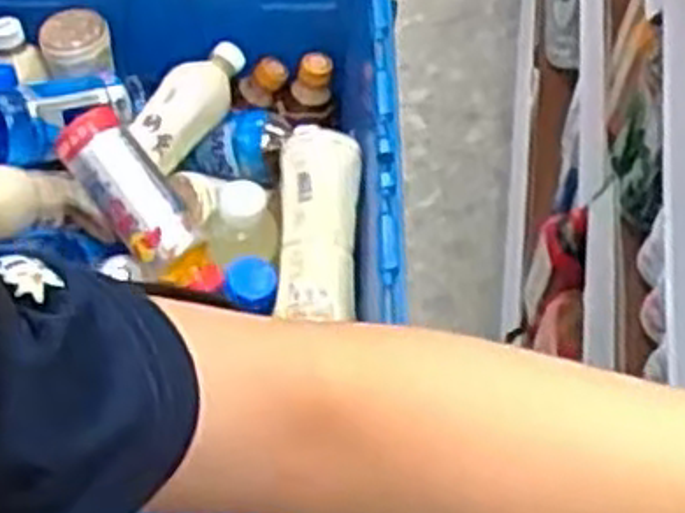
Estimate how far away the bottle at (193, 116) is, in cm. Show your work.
Edge pixels: (240, 49), (144, 151)
True span ≈ 12.9 cm
Span in pixels = √((240 - 144)² + (151 - 49)²) = 140 px
Focal length ≈ 1180 px
Distance = focal length · true span / span in pixels = 1180 · 12.9 / 140 = 108.7 cm
